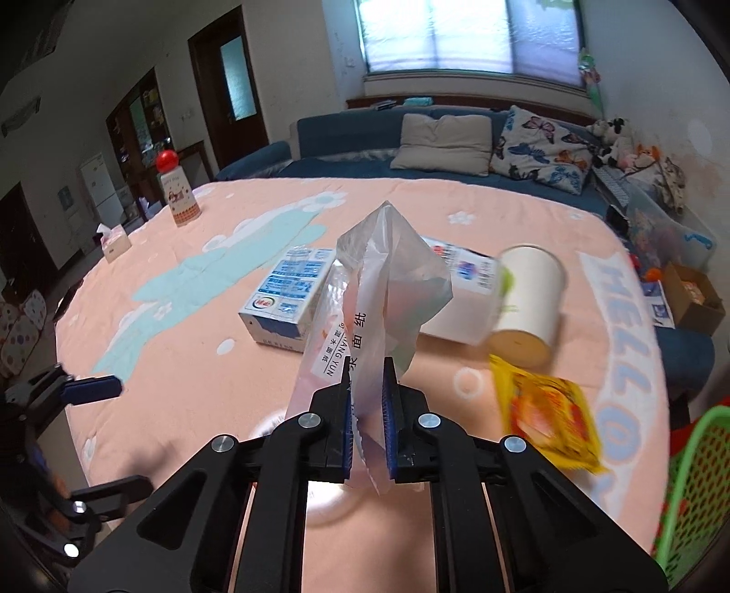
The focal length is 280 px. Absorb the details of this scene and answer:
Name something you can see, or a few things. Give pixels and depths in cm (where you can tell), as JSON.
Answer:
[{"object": "green mesh basket", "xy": [694, 493]}, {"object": "white paper cup", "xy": [529, 306], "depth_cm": 18.2}, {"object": "red-capped bottle", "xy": [176, 192], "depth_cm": 51.7}, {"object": "yellow snack packet", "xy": [548, 411], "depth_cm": 14.0}, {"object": "table", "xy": [183, 365], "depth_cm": 24.9}, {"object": "clear plastic wrapper", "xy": [383, 292]}]

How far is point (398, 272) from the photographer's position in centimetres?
9.9

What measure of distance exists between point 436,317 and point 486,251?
0.574ft

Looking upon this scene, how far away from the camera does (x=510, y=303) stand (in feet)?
0.622

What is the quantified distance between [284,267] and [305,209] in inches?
9.89

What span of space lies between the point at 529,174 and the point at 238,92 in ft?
9.486

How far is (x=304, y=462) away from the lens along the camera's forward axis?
0.206 ft

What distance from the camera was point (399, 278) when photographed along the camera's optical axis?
0.099 meters

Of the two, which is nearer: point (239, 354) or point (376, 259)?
point (376, 259)

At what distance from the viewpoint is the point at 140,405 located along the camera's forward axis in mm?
209

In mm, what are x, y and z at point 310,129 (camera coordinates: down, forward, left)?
(-1285, 1889, 445)

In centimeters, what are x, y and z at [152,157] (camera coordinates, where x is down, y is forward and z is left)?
(-172.3, 244.2, 271.3)

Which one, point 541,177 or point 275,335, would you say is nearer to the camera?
point 275,335

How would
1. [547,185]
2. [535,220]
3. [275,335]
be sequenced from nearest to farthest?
[275,335] → [535,220] → [547,185]

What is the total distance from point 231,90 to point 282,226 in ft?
10.021

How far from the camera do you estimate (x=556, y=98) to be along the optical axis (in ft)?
4.862

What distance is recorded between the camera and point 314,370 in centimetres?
14.9

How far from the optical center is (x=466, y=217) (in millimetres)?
397
